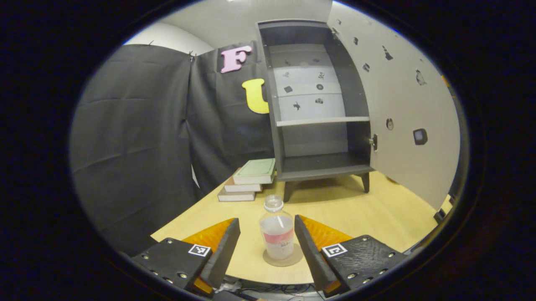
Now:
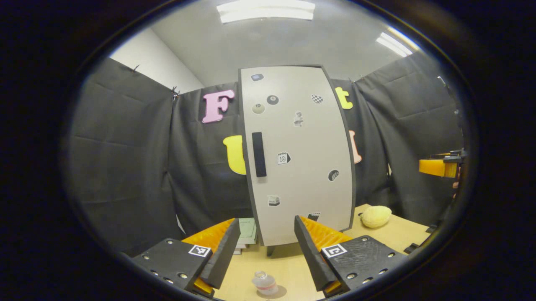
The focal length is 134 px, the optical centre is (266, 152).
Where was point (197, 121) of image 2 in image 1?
[216, 72]
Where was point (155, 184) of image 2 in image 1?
[172, 133]
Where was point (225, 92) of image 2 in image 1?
[242, 47]
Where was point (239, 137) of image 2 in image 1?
[259, 80]
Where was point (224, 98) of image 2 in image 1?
[242, 52]
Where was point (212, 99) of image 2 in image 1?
[230, 54]
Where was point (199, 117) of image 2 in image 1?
[218, 68]
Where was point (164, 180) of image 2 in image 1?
[181, 128]
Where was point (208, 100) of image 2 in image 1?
[226, 55]
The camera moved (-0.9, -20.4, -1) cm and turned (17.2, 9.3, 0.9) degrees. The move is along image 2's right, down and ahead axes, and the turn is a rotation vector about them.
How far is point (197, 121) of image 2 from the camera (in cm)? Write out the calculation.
In image 1: (216, 72)
Lens distortion: too large to triangulate
Depth by eye ≈ 103.0 cm
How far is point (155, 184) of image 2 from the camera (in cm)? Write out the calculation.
In image 1: (172, 133)
Lens distortion: too large to triangulate
Depth by eye ≈ 73.0 cm
